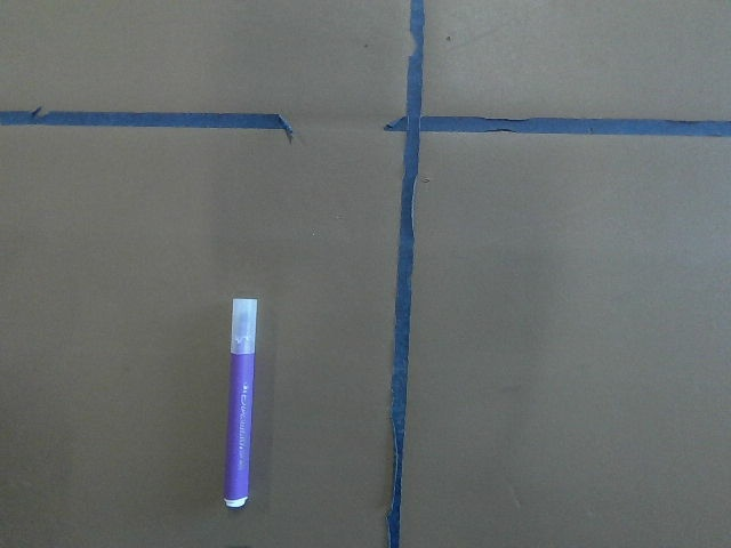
### Distance of the surface at [587, 435] from the lens, in millimeters? Just the number.
331

### How far from the camera would you say the surface at [393, 134] is, in millimeters? Just the number.
351

### Distance of the surface at [30, 37] from the lens, in millimeters? Just the number.
377

### Check whether the distance from the camera to the surface at [427, 282] is below 100 mm. Write 1 for yes and 0 for no.
0

### camera to the surface at [280, 119] distance pls
Use millimeters. Just the number.
357

